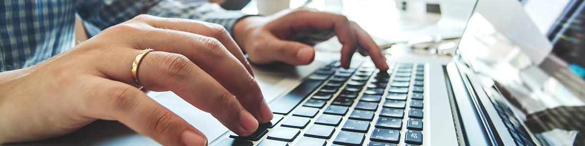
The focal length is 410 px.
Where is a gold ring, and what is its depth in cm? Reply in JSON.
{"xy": [138, 63], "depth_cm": 27.5}
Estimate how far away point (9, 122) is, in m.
0.26
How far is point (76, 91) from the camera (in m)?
0.26
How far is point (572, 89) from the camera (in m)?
0.23
